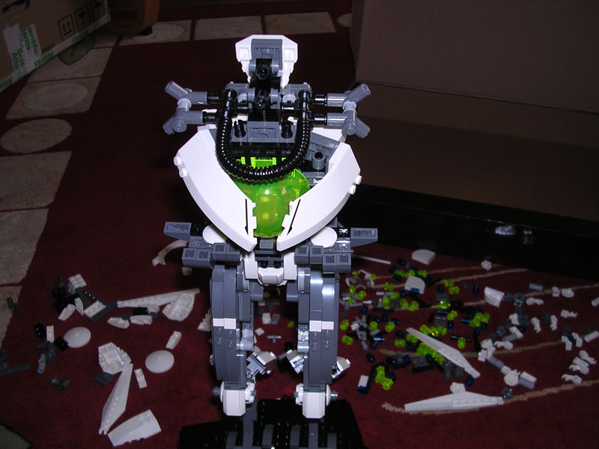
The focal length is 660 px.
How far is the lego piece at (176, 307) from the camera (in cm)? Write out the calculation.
Opposite edges: (165, 316), (194, 294)
Physical span: about 4.5 cm
Span in the image = sqrt((194 - 165)^2 + (316 - 294)^2) = 36 px
Distance from the camera = focal length * physical span / span in the image = 660 * 4.5 / 36 = 82.5 cm
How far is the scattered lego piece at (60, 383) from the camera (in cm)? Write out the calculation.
Opposite edges: (49, 381), (69, 385)
Physical span: about 2.1 cm
Span in the image = sqrt((69 - 49)^2 + (385 - 381)^2) = 20 px
Distance from the camera = focal length * physical span / span in the image = 660 * 2.1 / 20 = 69.3 cm
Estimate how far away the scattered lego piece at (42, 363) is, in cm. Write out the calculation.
Opposite edges: (43, 353), (40, 374)
Physical span: about 2.2 cm
Span in the image = sqrt((43 - 40)^2 + (374 - 353)^2) = 21 px
Distance from the camera = focal length * physical span / span in the image = 660 * 2.2 / 21 = 69.1 cm
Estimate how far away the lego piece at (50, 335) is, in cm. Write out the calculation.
Opposite edges: (50, 325), (50, 342)
Physical span: about 2.0 cm
Span in the image = 342 - 325 = 17 px
Distance from the camera = focal length * physical span / span in the image = 660 * 2.0 / 17 = 77.6 cm
